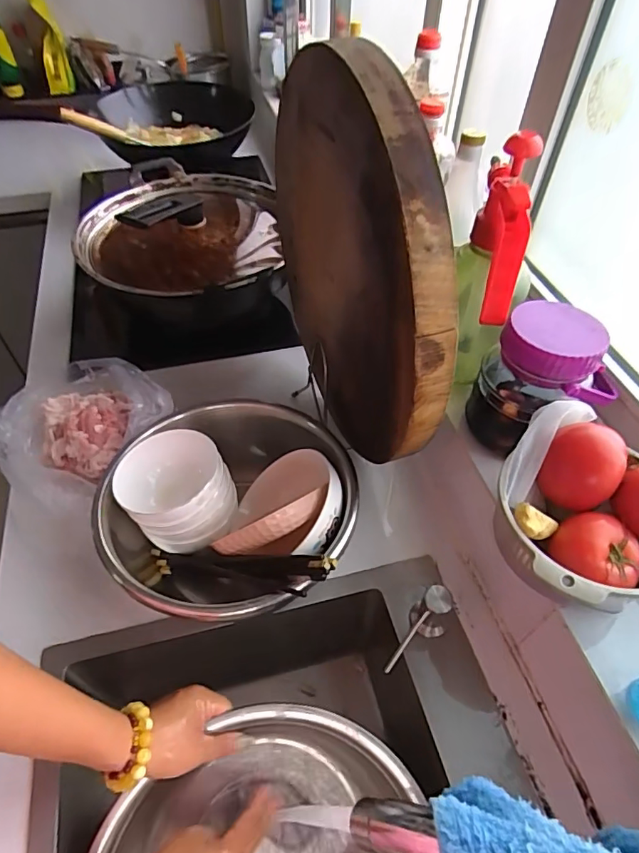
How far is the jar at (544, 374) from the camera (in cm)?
52.8
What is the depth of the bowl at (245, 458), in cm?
56.4
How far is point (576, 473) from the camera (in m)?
0.416
